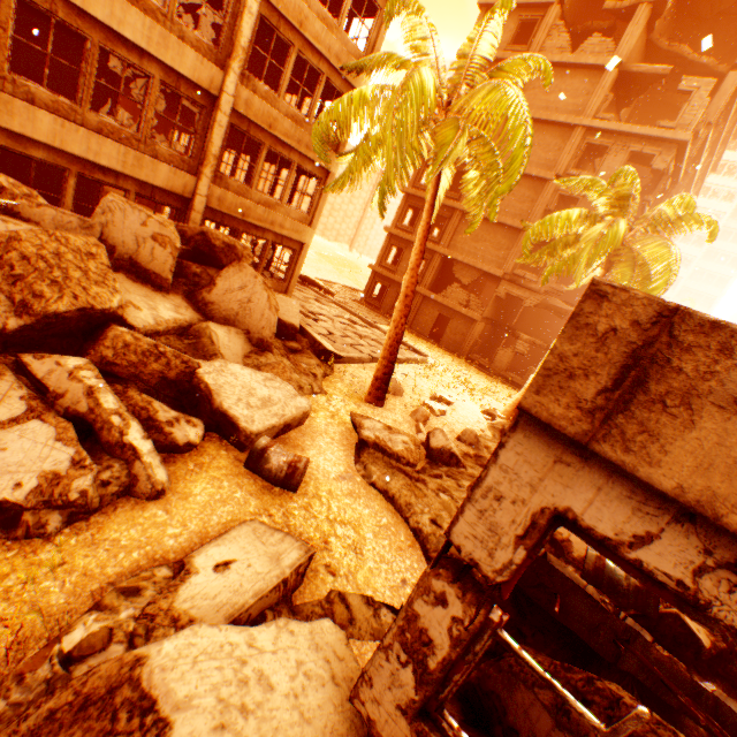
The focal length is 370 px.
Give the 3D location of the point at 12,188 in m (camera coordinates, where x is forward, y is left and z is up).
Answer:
(7.60, 7.35, 3.72)

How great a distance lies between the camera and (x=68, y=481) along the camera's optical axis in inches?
159

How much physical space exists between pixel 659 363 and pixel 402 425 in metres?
7.85

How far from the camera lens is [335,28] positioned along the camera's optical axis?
492 inches

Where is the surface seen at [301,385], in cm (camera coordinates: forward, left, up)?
(904, 165, -41)

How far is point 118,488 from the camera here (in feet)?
14.5

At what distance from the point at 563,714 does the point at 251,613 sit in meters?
2.64

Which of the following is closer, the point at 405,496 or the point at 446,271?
the point at 405,496

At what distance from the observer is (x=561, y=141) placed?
22.2 metres

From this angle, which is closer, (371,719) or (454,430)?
(371,719)

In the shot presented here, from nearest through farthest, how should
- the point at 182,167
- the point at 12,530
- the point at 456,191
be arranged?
the point at 12,530 → the point at 182,167 → the point at 456,191

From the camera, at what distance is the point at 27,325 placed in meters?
4.88

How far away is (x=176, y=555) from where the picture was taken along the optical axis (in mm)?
4062

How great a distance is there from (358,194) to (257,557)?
8173cm

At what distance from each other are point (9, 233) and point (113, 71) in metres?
14.8

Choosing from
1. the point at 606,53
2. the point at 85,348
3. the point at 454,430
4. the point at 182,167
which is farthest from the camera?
the point at 606,53

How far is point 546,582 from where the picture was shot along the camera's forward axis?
3.41m

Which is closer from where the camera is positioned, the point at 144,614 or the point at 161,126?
the point at 144,614

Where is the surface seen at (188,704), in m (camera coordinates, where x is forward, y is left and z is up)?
(2.20, 1.07, -2.00)

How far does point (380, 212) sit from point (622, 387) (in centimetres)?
1025

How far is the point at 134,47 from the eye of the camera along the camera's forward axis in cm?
920

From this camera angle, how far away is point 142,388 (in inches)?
226

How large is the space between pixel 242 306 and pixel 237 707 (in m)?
7.58
